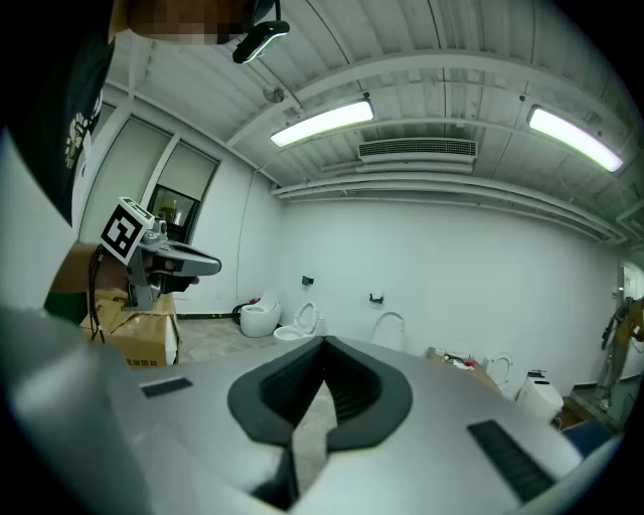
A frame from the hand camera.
Q: What is the depth value of the spot at (206, 229)? Use meters. Number only.
A: 2.00
Q: Has the spot at (272, 230) got more than 5 metres of space between it and the camera? Answer yes or no.
A: No.
Q: please estimate depth for the spot at (318, 175)
Use meters. Number only.
A: 2.42
